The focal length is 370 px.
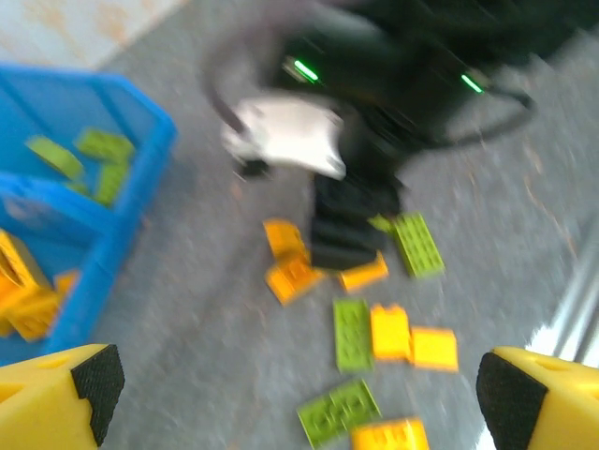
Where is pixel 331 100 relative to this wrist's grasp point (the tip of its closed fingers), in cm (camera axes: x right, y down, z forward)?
(1.7, -9.7, 8.9)

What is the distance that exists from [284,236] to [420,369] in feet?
0.600

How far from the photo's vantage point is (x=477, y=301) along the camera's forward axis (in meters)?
0.366

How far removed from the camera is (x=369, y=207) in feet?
0.812

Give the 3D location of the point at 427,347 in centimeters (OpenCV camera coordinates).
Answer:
(12.1, 11.1, 33.5)

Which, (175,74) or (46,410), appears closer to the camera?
(46,410)

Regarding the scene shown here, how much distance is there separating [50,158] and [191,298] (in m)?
0.259

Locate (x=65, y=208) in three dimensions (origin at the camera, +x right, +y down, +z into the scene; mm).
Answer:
(-212, -16, 339)

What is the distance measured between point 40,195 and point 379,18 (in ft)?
1.058

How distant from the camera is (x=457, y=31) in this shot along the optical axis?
0.158 meters

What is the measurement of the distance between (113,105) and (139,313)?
0.240 m

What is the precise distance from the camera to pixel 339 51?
6.28 inches

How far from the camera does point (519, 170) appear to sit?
1.415ft

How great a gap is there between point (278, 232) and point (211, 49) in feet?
1.196

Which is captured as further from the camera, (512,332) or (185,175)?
(185,175)

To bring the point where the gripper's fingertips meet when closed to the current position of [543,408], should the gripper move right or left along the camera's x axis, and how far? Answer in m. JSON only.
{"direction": "right", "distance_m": 0.047}

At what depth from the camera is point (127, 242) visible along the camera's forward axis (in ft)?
1.315

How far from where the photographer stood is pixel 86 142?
0.471 m

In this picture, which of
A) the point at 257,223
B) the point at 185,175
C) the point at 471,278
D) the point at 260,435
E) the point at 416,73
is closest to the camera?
the point at 416,73

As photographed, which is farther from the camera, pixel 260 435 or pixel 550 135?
pixel 550 135

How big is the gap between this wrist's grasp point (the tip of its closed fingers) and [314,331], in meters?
0.280

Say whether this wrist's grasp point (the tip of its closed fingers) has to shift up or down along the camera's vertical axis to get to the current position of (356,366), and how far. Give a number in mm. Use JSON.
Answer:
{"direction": "down", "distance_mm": 95}

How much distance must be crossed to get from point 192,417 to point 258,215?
0.714 feet

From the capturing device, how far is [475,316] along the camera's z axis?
35.9 centimetres

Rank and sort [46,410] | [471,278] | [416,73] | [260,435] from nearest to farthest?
1. [46,410]
2. [416,73]
3. [260,435]
4. [471,278]

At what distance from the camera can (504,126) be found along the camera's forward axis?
46.2cm

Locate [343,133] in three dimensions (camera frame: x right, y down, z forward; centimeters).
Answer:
(3.2, -6.0, 23.9)
